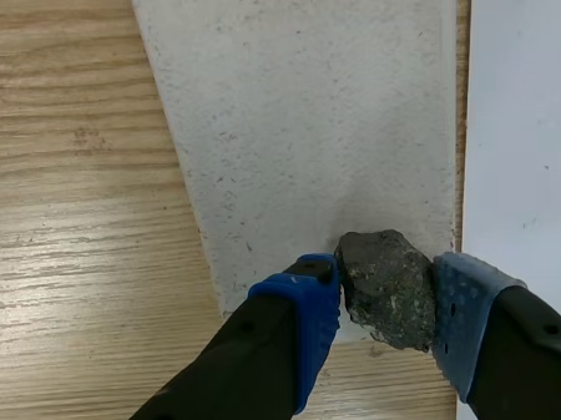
From the lens, the white streak plate is about 99mm away.
The span of the mineral from edge to edge is 22mm.
The camera sees the mineral at a depth of 120mm.
